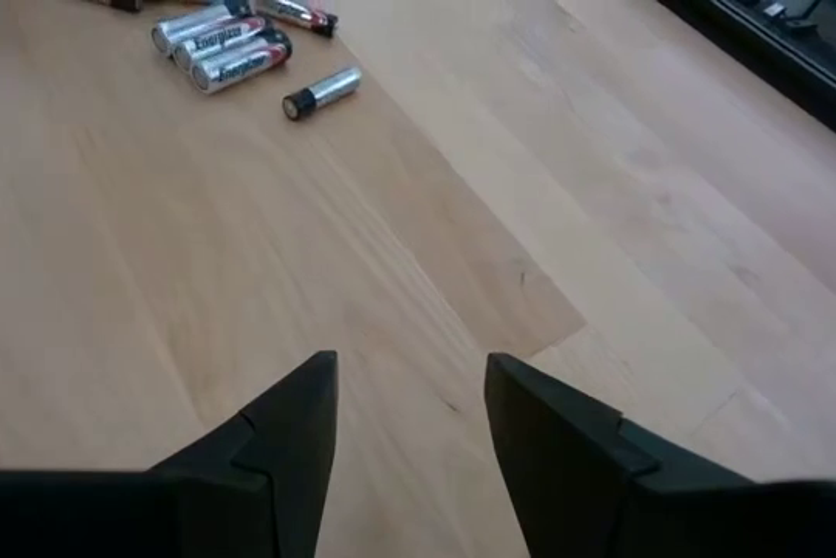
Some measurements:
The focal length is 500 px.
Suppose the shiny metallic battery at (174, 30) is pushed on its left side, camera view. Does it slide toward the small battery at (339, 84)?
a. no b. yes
b
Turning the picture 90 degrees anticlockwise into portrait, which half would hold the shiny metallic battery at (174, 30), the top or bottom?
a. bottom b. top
a
